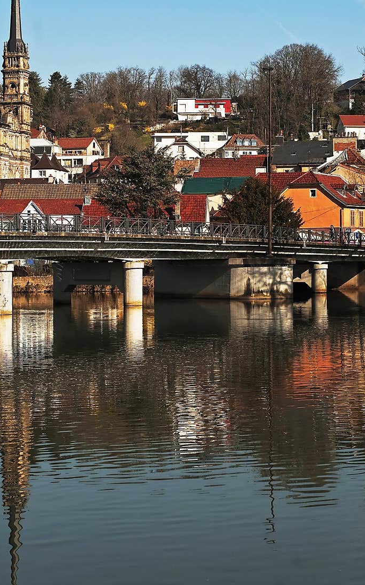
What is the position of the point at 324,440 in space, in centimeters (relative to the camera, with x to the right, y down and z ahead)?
(294, 307, 1994)

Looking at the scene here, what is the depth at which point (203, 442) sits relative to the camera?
1996 cm

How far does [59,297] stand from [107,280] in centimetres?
387

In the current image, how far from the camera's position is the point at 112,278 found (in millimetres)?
61411

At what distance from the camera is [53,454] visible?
19077 mm

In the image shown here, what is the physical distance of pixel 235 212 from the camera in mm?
74100

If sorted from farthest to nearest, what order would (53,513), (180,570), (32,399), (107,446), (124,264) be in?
1. (124,264)
2. (32,399)
3. (107,446)
4. (53,513)
5. (180,570)

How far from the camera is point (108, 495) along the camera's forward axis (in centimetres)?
1577

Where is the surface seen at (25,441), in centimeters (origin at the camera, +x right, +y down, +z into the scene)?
(-334, 315, 2042)

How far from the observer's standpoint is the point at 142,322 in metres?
50.5

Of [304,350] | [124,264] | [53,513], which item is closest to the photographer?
[53,513]

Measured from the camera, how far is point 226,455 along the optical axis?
18.8 metres

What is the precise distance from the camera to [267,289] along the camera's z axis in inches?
2534

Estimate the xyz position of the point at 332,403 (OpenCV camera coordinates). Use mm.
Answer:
(3828, 2846, 24549)

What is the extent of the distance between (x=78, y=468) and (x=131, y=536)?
14.0 ft

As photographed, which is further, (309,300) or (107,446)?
(309,300)

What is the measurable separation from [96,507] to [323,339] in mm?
27166

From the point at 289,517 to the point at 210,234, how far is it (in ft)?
162

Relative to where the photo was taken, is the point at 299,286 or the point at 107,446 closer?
the point at 107,446

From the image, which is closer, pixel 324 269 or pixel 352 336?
pixel 352 336

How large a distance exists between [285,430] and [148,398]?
230 inches

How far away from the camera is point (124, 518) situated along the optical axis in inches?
570

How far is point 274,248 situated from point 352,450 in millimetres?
47987
